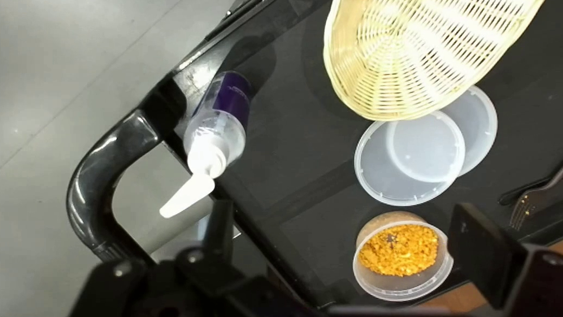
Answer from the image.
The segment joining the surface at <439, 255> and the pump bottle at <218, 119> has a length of 348 millimetres.
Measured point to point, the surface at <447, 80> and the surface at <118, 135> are 318 millimetres apart.
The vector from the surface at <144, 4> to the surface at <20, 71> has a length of 449 millimetres.
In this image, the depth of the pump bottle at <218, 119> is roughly 294 millimetres.
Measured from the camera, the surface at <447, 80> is 391 millimetres away.
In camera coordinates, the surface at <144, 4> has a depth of 1153 millimetres.
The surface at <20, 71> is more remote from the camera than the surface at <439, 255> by 719 millimetres.
